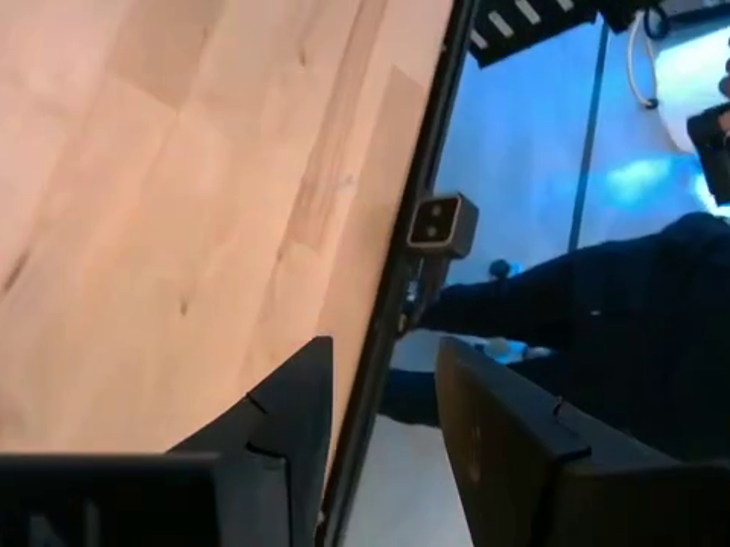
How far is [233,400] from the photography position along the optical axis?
31.6 cm

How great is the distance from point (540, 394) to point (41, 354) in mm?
261

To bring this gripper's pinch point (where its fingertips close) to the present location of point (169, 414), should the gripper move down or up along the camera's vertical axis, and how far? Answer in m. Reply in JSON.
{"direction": "down", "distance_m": 0.064}

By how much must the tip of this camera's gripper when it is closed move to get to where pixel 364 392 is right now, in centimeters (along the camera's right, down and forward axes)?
(-0.6, 7.2, 27.2)

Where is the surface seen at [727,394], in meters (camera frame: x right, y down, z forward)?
(0.412, 0.138, 0.574)

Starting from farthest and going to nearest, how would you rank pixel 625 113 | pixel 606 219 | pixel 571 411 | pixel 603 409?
pixel 625 113 > pixel 606 219 > pixel 603 409 > pixel 571 411

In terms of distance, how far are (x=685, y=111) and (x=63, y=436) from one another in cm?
347.4

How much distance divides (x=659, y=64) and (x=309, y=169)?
3314 mm

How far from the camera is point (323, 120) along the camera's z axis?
0.373 meters

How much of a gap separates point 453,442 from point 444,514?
5.697ft

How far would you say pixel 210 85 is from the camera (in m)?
0.315

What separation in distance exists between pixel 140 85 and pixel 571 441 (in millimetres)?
305

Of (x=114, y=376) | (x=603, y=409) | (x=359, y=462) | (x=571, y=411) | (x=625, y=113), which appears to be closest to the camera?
(x=571, y=411)

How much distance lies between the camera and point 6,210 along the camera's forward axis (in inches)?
9.46

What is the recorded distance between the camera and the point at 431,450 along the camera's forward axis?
5.244ft

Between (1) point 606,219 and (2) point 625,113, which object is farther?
(2) point 625,113

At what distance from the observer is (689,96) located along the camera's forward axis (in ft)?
9.332

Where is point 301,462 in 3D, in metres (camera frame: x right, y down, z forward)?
(-0.009, 0.028, 0.071)

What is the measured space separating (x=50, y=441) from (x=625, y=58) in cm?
319.0

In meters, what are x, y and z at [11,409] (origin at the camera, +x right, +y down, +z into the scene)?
(-0.179, 0.069, 0.237)

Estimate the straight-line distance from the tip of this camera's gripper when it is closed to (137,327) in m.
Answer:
0.218

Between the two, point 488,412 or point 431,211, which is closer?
point 488,412

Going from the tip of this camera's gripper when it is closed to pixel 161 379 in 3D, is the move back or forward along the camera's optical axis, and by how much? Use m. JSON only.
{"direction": "forward", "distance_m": 0.177}

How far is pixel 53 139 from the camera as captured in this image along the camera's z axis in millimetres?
255

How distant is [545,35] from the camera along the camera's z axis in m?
0.709

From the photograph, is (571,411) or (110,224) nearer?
(571,411)

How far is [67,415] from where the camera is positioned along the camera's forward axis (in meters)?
0.254
